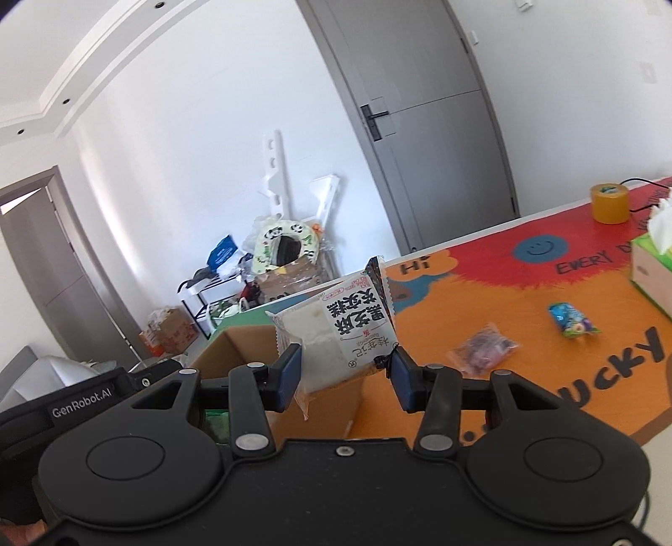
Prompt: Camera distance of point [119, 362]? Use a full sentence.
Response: The distance from the camera to point [119, 362] is 228cm.

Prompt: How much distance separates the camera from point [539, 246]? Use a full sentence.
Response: Measured from the camera, point [539, 246] is 42cm away.

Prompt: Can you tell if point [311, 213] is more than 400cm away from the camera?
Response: No.

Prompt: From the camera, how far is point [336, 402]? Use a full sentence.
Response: The distance between the lens and point [336, 402] is 26cm.

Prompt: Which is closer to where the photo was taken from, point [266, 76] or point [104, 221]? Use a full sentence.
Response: In the comparison between point [266, 76] and point [104, 221], the closer to the camera is point [266, 76].

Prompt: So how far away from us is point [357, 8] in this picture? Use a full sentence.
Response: The distance between the lens and point [357, 8] is 136cm.

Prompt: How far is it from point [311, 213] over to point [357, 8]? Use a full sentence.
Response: Point [311, 213] and point [357, 8] are 136cm apart.

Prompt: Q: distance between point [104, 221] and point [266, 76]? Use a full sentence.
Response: distance from point [104, 221] to point [266, 76] is roughly 187cm

